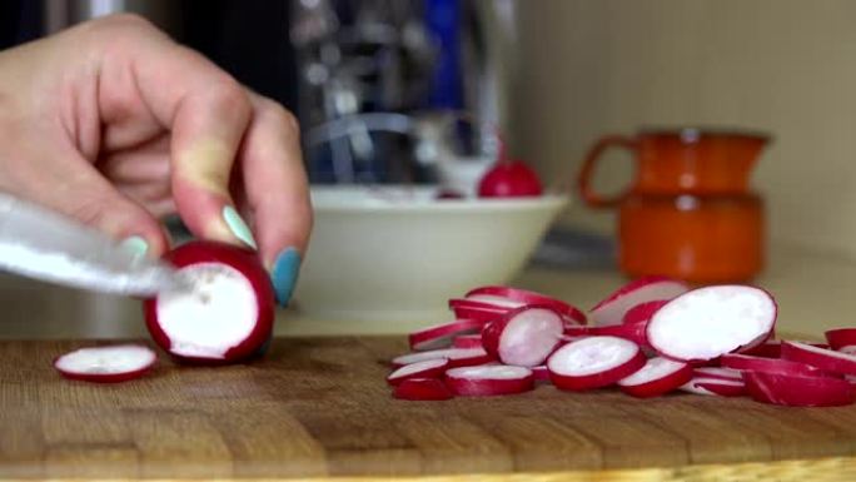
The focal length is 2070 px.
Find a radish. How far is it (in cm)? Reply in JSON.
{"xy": [712, 322], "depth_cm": 60.4}
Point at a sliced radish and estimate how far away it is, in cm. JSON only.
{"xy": [214, 304], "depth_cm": 63.2}
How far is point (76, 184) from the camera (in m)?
0.676
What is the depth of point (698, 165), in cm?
90.1
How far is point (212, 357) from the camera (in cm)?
63.5
